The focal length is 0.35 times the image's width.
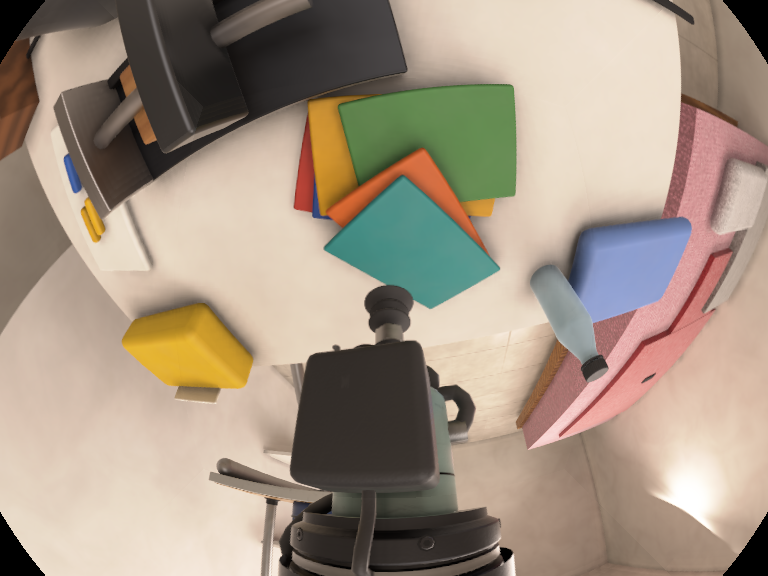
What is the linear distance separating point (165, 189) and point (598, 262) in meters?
0.438

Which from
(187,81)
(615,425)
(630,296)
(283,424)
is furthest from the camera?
(615,425)

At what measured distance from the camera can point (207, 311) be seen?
278 millimetres

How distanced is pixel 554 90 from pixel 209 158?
286mm

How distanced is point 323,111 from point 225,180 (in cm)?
10.7

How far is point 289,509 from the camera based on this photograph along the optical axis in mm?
1422

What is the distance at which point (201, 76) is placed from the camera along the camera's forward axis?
0.071m

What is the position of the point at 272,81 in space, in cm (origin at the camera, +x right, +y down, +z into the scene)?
(-7.0, -13.0, 12.3)

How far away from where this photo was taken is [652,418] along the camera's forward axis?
4.697 feet

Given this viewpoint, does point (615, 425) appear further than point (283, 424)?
Yes

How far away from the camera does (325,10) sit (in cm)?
9.4

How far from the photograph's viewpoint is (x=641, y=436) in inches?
60.73

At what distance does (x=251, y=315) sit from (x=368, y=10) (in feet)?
1.061

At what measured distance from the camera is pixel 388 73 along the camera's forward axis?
12.5 cm

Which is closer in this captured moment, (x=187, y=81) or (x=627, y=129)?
(x=187, y=81)

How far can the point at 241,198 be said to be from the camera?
7.96 inches

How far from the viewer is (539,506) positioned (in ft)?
7.721

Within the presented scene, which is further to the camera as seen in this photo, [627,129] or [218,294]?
[218,294]

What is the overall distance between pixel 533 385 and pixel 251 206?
8.881ft

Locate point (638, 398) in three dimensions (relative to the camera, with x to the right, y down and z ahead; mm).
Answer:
(2539, 1103, 1641)

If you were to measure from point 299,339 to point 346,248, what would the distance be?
6.93 inches

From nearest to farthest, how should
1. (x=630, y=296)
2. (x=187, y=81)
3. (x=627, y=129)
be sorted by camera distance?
1. (x=187, y=81)
2. (x=627, y=129)
3. (x=630, y=296)

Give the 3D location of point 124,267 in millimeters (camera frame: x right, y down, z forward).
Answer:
(-333, -26, 228)
